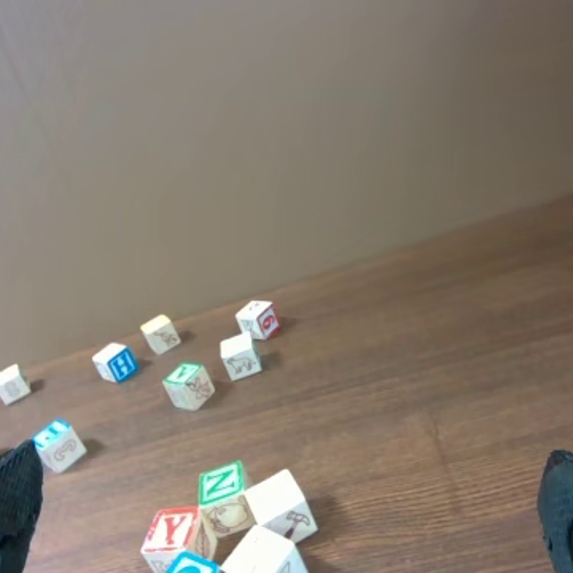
- Work out how much the end effector should move sideways and vertically to point at the pale wooden cube at (177, 534). Report lengths in inches. Tell me briefly.
- 2.7 inches left and 7.4 inches down.
- The blue-print cube at (61, 448): left or right of the hand? Tell me briefly.
- Left.
- remaining fingertip advance to the pale wooden cube at (177, 534)? Report lengths in inches. Tell me briefly.
- Roughly 5.6 inches ahead of the tips.
- how far do the fingers have to go forward to get to the blue-print cube at (61, 448)
Report lengths in inches. Tell me briefly.
- Still 10.6 inches.
